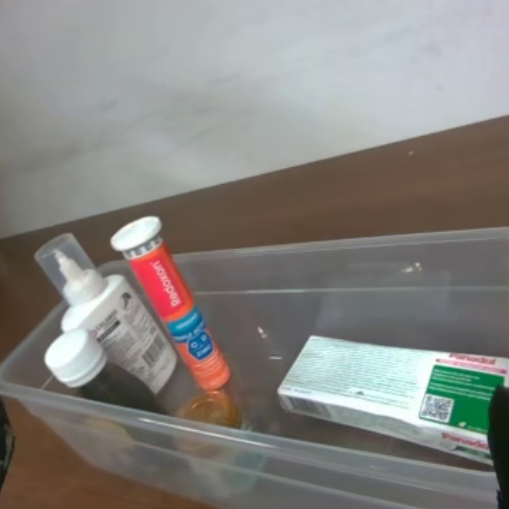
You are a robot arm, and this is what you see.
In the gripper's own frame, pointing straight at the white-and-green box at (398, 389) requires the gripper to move down.
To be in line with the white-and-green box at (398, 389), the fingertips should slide 9 centimeters right.
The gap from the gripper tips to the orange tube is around 23 centimeters.
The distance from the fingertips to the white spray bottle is 26 centimeters.
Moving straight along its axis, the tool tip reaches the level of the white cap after 14 centimeters.
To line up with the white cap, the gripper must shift left.
